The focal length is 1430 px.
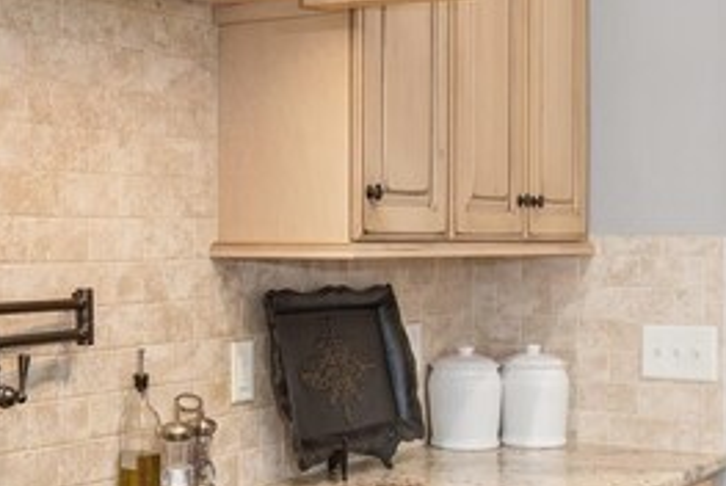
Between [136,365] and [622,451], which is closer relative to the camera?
[136,365]

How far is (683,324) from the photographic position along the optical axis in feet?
11.1

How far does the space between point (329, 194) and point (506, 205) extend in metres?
0.65

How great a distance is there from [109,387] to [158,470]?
0.17 m

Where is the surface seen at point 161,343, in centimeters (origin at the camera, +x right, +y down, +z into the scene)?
(-36, 18, 256)

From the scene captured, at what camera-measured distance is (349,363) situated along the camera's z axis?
2979 millimetres

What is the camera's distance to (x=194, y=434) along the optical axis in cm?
251

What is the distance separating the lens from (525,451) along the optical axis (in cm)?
332

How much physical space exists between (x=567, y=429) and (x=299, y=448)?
3.05ft

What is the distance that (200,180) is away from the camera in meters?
2.66

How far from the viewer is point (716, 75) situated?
3355mm

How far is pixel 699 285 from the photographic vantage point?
11.0 feet

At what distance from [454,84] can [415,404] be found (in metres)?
0.70

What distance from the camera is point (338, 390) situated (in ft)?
9.59

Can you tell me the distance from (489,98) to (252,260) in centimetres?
64

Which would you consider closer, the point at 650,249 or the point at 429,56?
the point at 429,56

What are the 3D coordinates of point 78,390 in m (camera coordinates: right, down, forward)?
(-0.48, 0.25, 2.37)

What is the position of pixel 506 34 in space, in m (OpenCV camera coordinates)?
(0.30, -0.44, 3.13)

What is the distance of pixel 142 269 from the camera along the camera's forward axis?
251 cm

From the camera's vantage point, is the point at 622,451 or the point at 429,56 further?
the point at 622,451
